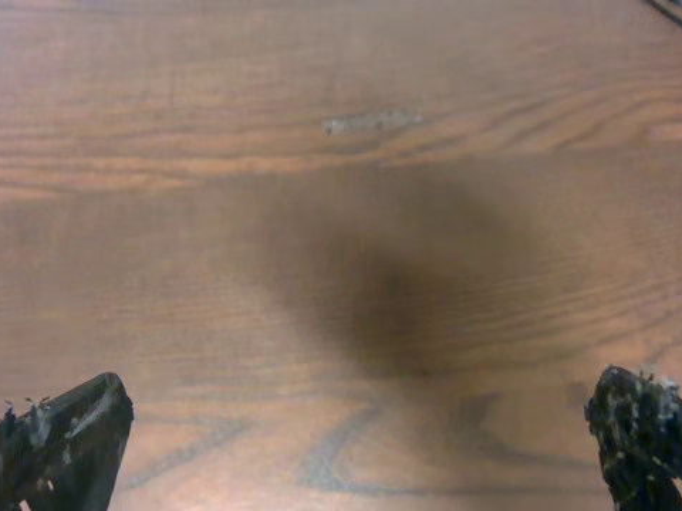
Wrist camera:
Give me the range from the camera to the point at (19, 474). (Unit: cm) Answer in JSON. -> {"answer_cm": 6.5}
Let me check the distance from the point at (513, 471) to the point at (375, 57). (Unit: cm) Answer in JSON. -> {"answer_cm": 34.5}
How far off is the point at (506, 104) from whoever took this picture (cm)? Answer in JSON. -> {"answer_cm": 38.8}
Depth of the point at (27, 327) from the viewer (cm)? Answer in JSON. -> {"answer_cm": 31.3}
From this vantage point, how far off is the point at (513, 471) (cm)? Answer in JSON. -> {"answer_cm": 27.4}
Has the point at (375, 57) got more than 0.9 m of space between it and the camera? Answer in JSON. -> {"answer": false}
